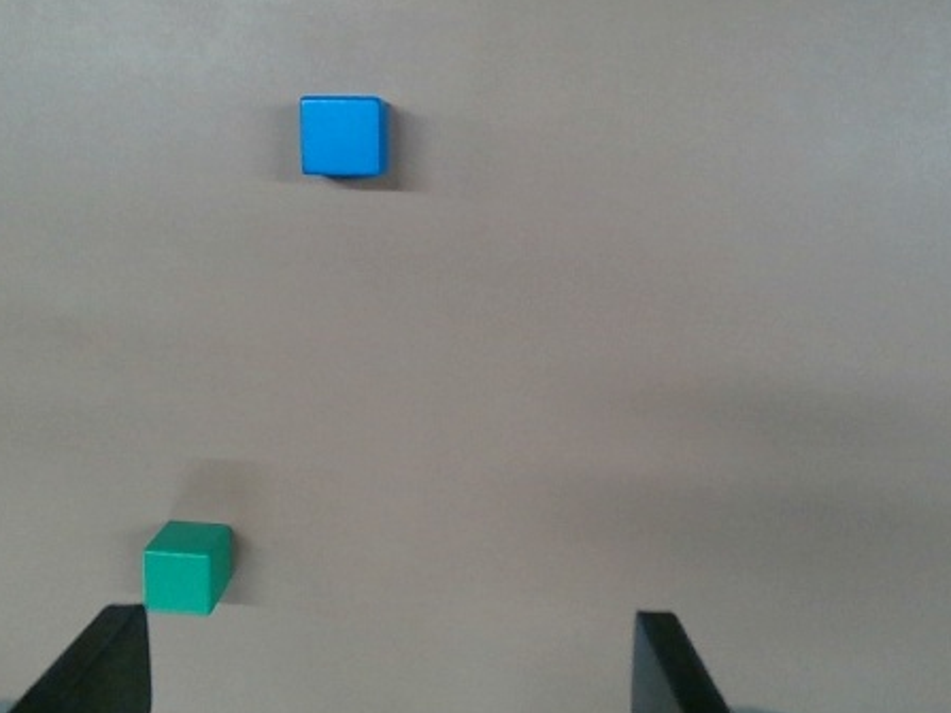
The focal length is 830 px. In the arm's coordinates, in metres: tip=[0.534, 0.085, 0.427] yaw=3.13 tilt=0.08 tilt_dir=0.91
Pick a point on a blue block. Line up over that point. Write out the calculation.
Blue block: pixel (343, 126)
Where the gripper would land: (460, 308)
Gap right in the image: about -0.070 m
Gap up in the image: about 0.125 m
Image right, in the arm's axes = (cos(yaw), sin(yaw)) = (cos(3.13), sin(3.13)) = (-1.000, 0.012)
Image up, in the arm's axes = (-sin(yaw), cos(yaw)) = (-0.012, -1.000)
Move = gap right * image right + gap up * image up = -0.070 * (-1.000, 0.012) + 0.125 * (-0.012, -1.000) = (0.069, -0.126) m
Goal = tip + move = (0.534, 0.085) + (0.069, -0.126) = (0.603, -0.041) m
Length of the move = sqrt(0.069^2 + (-0.126)^2) = 0.144 m
Lined up before moving (within 0.02 m)? 0.144 >= 0.02, so no
